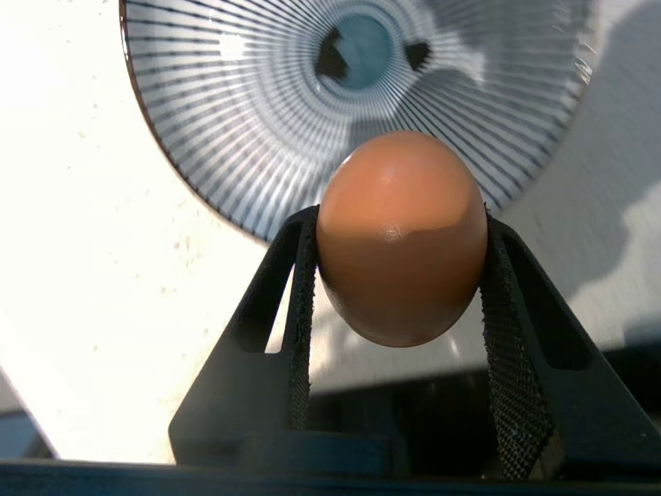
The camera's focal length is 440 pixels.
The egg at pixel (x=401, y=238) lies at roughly 94 mm from the camera.
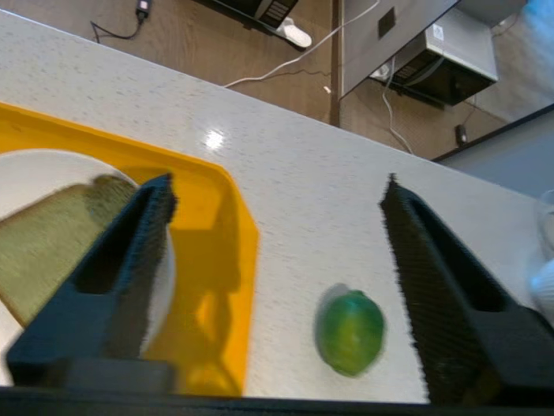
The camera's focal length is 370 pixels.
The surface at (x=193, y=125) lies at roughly 402 mm from the camera.
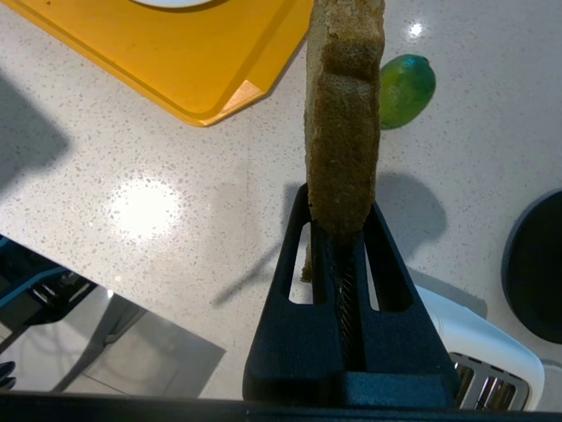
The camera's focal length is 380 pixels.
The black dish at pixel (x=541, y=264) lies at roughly 467 mm from the camera.
